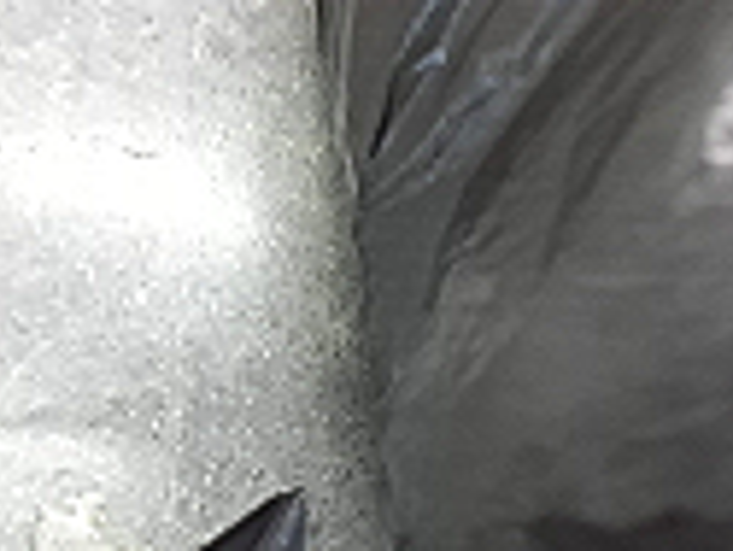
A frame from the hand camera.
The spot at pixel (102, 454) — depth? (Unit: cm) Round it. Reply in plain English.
The depth at the spot at pixel (102, 454) is 15 centimetres.
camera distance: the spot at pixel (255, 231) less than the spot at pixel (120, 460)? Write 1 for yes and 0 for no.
0
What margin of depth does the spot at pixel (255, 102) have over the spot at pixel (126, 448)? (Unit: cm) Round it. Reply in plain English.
The depth gap between the spot at pixel (126, 448) and the farther spot at pixel (255, 102) is 3 centimetres.
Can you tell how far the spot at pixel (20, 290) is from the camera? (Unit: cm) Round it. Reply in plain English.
The depth at the spot at pixel (20, 290) is 15 centimetres.
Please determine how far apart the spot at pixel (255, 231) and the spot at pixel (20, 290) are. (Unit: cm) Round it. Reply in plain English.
The segment joining the spot at pixel (255, 231) and the spot at pixel (20, 290) has a length of 7 centimetres.
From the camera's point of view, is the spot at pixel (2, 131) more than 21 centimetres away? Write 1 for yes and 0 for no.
0
